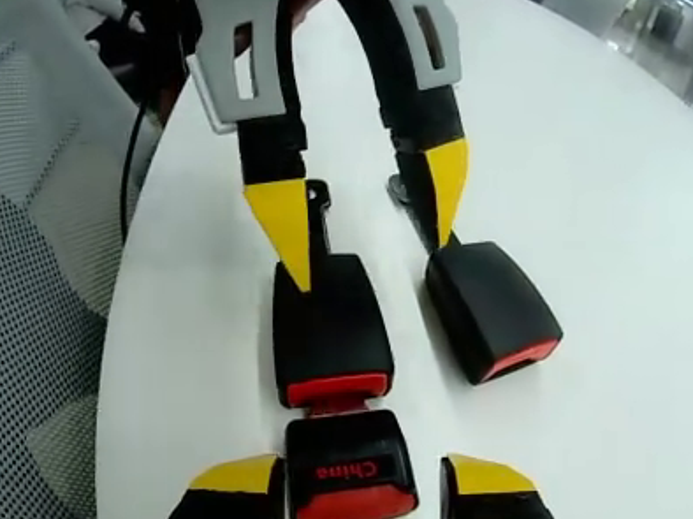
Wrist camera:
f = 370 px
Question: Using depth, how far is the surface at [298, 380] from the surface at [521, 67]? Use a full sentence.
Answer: The actual distance between the surface at [298, 380] and the surface at [521, 67] is close to 55.2 centimetres.

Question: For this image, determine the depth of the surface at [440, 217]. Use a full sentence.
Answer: The surface at [440, 217] appears at a camera distance of 15.1 centimetres.

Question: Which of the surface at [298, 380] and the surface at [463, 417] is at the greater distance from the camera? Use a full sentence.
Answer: In this photo, of the surface at [298, 380] and the surface at [463, 417], the more distant one is the surface at [463, 417].

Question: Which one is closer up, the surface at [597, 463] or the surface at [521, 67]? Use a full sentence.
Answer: Of the surface at [597, 463] and the surface at [521, 67], nearest the camera position is the surface at [597, 463].

